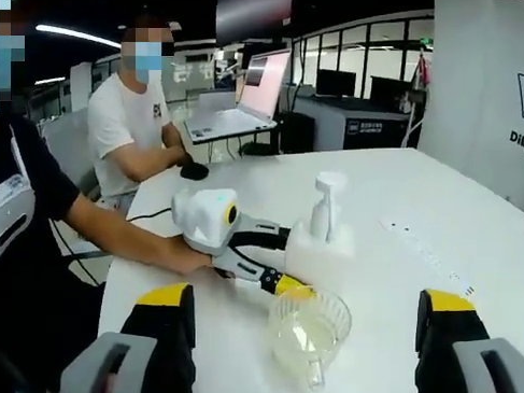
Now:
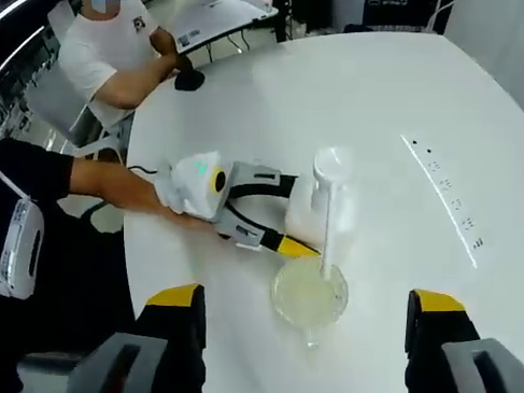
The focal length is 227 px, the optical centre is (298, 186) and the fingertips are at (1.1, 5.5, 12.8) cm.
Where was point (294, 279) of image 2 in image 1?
[291, 311]
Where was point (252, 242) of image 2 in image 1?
[251, 278]
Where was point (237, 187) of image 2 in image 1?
[239, 234]
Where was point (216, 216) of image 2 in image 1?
[221, 249]
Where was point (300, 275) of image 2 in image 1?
[298, 306]
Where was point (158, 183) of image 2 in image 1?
[170, 214]
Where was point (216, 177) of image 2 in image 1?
[231, 209]
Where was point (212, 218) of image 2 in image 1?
[217, 248]
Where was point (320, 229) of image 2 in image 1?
[319, 255]
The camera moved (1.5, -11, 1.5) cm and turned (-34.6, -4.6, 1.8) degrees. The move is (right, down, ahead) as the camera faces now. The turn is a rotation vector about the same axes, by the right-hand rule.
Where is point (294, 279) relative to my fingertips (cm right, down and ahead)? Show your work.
Match in image 1: (291, 311)
Lens distortion: large, but it mostly cancels out here
Without the rotation = (291, 311) rotated by (34.6, 4.6, -1.8) degrees = (311, 163)
Shift in y = 163 - 279 = -116 px
Pixels from centre = 163 - 186 = -23 px
Depth = (focal length * move down - pixels from centre * move ahead) / shift = (227 * (-11) - (-23) * 1.5) / (-116) = (-2497 - (-34.5)) / (-116) = -2462.5 / (-116) = 21.2 cm
Right of the camera: about -0.4 cm
Down from the camera: about 9.3 cm
Offset = (right, down, depth) - fingertips = (-0.4, 9.3, 21.2) - (1.1, 5.5, 12.8) = (-1.5, 3.8, 8.4) cm
Would the fingertips close on that exact spot? no
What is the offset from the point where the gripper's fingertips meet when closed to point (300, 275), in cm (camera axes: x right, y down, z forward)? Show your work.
Match in image 1: (298, 306)
Lens distortion: large, but it mostly cancels out here
Without the rotation = (298, 306) rotated by (34.6, 4.6, -1.8) degrees = (317, 159)
Shift in y = 159 - 275 = -116 px
Pixels from centre = 159 - 186 = -27 px
Depth = (focal length * move down - pixels from centre * move ahead) / shift = (227 * (-11) - (-27) * 1.5) / (-116) = (-2497 - (-40.5)) / (-116) = -2456.5 / (-116) = 21.2 cm
Right of the camera: about 0.2 cm
Down from the camera: about 8.8 cm
Offset = (right, down, depth) - fingertips = (0.2, 8.8, 21.2) - (1.1, 5.5, 12.8) = (-0.9, 3.3, 8.4) cm
Would the fingertips close on that exact spot? no
